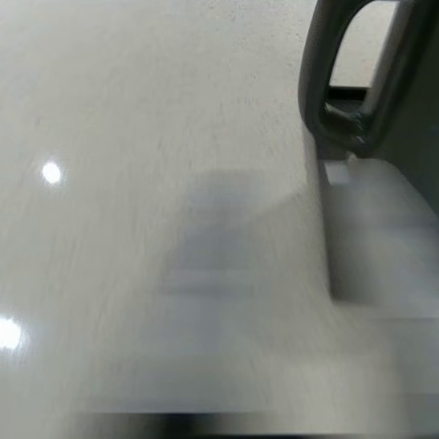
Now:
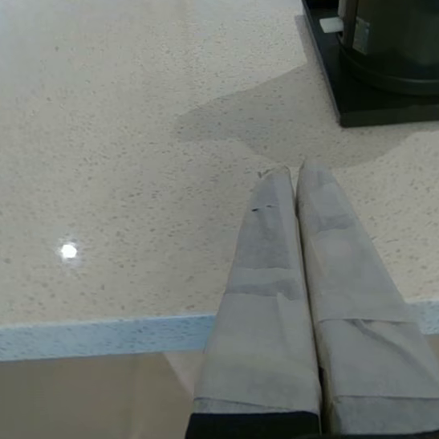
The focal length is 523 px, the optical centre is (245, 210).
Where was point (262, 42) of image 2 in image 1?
[262, 142]
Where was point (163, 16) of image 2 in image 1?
[157, 79]
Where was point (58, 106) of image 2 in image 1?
[37, 217]
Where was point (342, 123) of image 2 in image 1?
[332, 292]
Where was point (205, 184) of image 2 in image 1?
[182, 366]
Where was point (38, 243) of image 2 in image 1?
[10, 430]
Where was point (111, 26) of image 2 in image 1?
[100, 88]
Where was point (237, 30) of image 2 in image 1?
[237, 118]
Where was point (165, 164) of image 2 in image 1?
[145, 329]
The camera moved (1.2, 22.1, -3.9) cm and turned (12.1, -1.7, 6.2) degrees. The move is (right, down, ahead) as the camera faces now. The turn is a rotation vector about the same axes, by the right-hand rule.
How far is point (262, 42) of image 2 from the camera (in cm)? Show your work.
Same point in image 1: (262, 142)
Lens distortion: small
Corrected for the turn = (262, 142) rotated by (-12.1, 1.7, -6.2) degrees = (276, 250)
Shift in y = 250 - 42 = 208 px
Pixels from centre = 250 - 210 = 40 px
Depth = (focal length * move down - pixels from centre * move ahead) / shift = (523 * 22.1 - 40 * (-3.9)) / 208 = (11558.3 - (-156)) / 208 = 11714.3 / 208 = 56.3 cm
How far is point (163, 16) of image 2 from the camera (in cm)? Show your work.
Same point in image 1: (157, 79)
Lens distortion: small
Corrected for the turn = (157, 79) rotated by (-12.1, 1.7, -6.2) degrees = (168, 201)
Shift in y = 201 - 16 = 185 px
Pixels from centre = 201 - 210 = -9 px
Depth = (focal length * move down - pixels from centre * move ahead) / shift = (523 * 22.1 - (-9) * (-3.9)) / 185 = (11558.3 - 35.1) / 185 = 11523.2 / 185 = 62.3 cm
